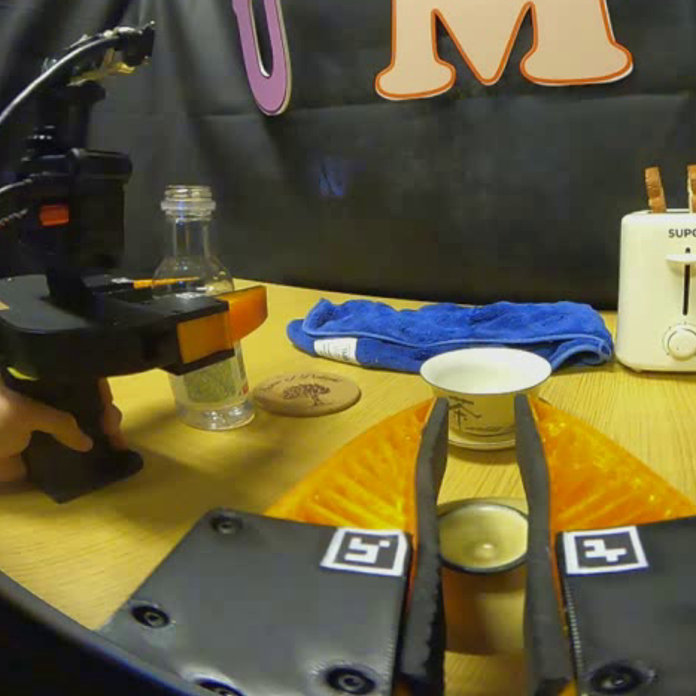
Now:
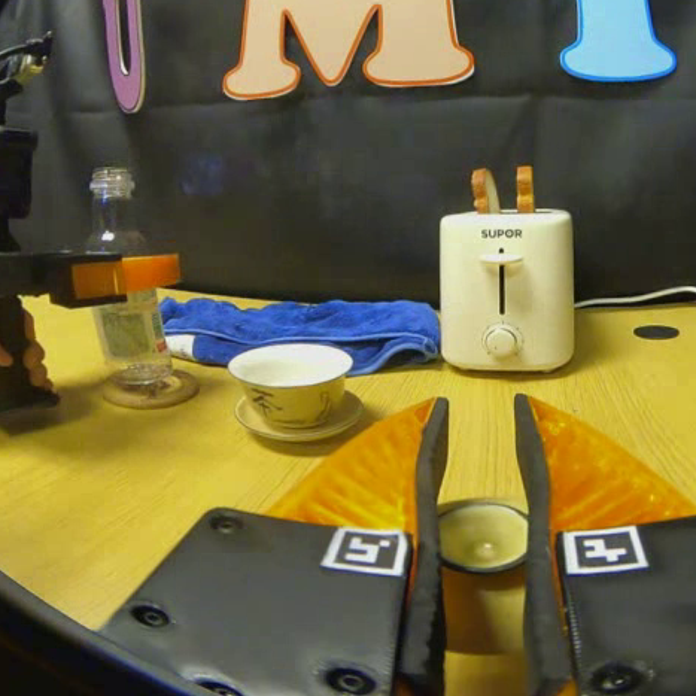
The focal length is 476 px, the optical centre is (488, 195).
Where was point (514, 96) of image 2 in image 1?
[673, 93]
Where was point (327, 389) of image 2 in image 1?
[523, 394]
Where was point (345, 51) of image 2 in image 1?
[500, 50]
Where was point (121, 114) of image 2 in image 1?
[262, 116]
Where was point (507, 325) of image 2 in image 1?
[689, 326]
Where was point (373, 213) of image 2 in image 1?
[535, 213]
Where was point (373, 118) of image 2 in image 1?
[531, 117]
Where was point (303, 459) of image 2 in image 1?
[492, 465]
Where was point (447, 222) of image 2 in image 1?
[628, 222]
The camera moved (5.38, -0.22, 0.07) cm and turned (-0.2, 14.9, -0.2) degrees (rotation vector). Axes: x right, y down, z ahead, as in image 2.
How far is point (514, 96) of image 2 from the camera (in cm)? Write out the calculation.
In image 1: (673, 93)
Lens distortion: too large to triangulate
Depth ≈ 61.4 cm
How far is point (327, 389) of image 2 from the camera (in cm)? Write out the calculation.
In image 1: (523, 394)
Lens distortion: too large to triangulate
Depth ≈ 26.8 cm
